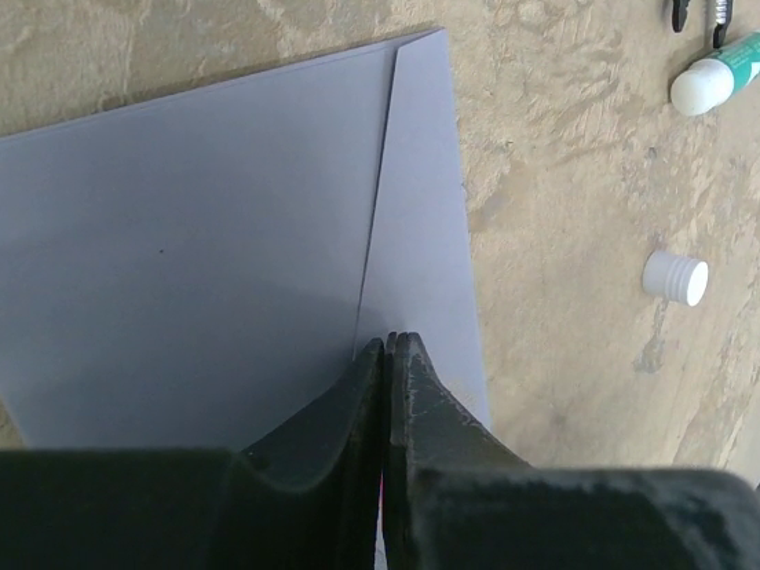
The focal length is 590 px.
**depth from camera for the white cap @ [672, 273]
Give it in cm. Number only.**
24.8

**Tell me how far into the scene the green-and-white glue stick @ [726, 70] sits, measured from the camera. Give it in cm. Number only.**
22.8

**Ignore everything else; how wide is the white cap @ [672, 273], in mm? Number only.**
25

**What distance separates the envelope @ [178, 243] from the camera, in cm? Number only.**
11.0

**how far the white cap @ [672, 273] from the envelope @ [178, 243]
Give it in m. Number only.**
0.204

